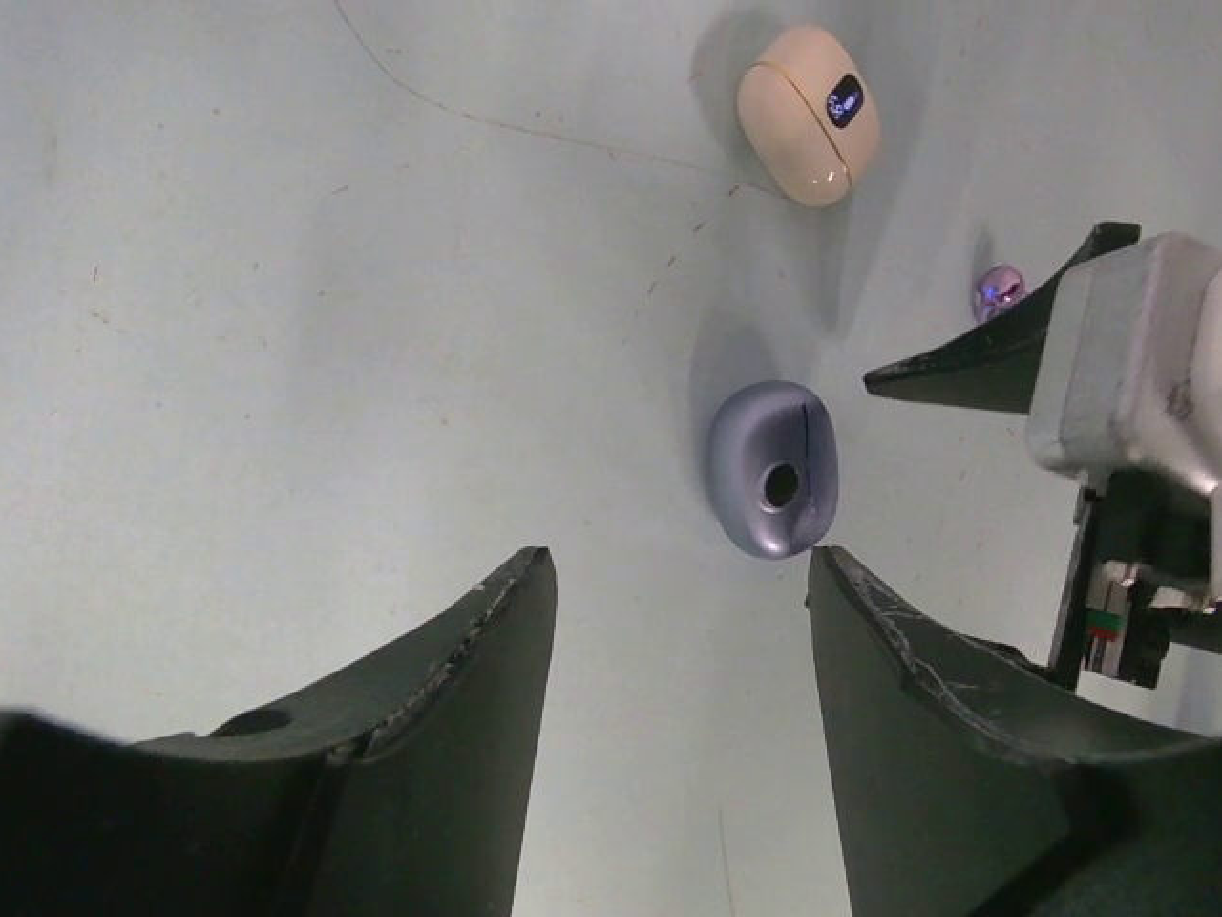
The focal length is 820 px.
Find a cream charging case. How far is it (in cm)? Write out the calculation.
Position in the image: (810, 119)
Endpoints: (767, 50), (855, 182)
Apparent size = sqrt((855 - 767)**2 + (182 - 50)**2) = 159 px
Actual size ~ 5.1 cm
Distance = focal length * actual size / apparent size = 820 * 5.1 / 159 = 26.3 cm
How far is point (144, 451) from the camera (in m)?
0.20
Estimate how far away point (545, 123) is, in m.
0.24
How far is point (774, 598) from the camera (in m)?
0.32
